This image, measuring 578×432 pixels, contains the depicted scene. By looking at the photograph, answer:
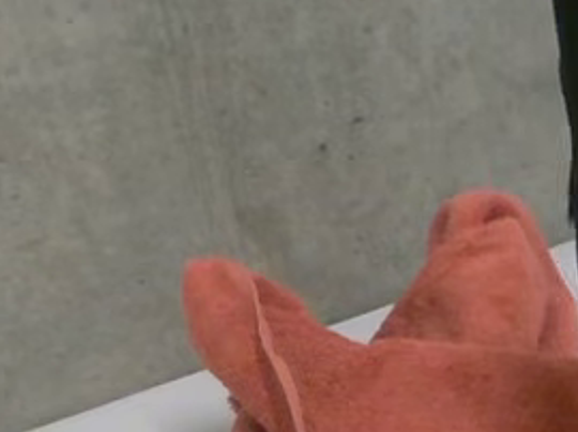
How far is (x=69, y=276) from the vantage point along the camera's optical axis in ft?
2.137

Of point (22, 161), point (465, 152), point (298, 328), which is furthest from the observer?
point (465, 152)

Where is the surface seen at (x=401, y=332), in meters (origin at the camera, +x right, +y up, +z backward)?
(0.068, -0.072, -0.523)

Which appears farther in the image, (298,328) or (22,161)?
(22,161)

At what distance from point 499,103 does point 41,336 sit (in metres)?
0.453

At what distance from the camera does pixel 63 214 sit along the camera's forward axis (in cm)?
64.4

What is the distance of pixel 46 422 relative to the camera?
658 mm

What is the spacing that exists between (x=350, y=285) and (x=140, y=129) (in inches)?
9.11

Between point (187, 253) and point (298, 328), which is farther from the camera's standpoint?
point (187, 253)

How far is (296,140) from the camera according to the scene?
709 mm

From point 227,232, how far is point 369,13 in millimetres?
222

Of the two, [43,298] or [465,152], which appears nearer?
[43,298]

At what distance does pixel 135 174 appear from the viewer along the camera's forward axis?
661 mm

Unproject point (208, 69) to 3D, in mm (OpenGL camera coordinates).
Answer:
(-65, 118, -673)

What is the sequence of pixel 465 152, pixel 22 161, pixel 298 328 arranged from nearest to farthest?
1. pixel 298 328
2. pixel 22 161
3. pixel 465 152

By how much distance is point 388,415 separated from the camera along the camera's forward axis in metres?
0.413

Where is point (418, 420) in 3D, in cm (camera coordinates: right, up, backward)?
(6.2, -9.8, -40.8)

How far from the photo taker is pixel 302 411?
418 mm

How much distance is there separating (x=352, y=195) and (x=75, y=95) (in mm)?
251

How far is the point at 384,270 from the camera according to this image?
757 mm

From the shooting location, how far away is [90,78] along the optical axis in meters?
0.638

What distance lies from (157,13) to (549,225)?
1.386ft

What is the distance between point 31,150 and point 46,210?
4.7 centimetres
